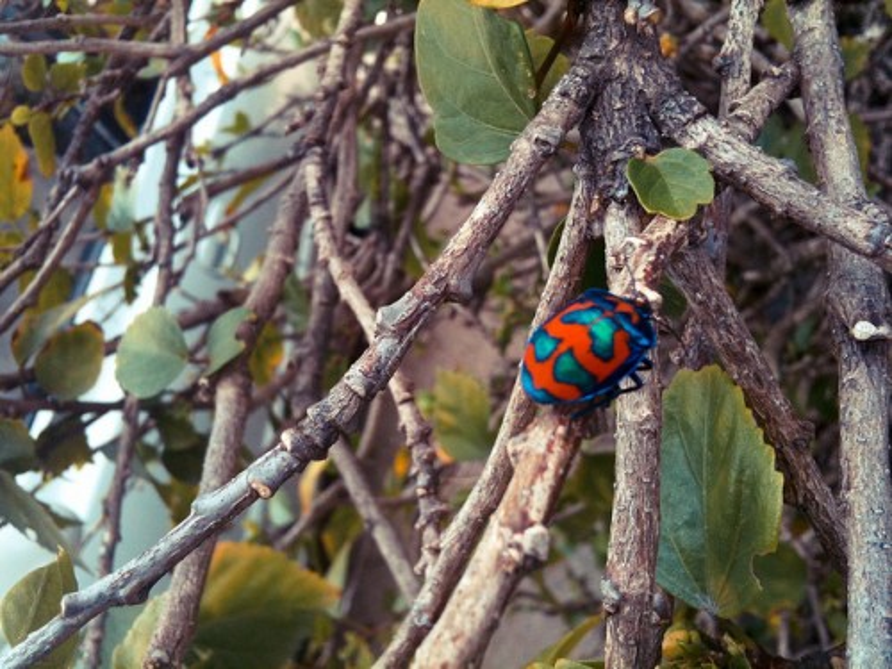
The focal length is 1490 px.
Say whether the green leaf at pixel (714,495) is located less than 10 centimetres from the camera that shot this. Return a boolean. false
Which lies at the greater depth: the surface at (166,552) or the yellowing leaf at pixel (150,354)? the yellowing leaf at pixel (150,354)
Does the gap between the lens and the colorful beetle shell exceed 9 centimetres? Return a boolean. true
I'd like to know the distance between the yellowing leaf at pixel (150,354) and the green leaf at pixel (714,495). 12.0 centimetres
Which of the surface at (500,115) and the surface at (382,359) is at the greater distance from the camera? the surface at (500,115)
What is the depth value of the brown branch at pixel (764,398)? 20.4 centimetres
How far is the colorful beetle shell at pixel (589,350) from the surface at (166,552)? 5.5 centimetres
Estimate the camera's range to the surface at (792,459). 20.6 centimetres
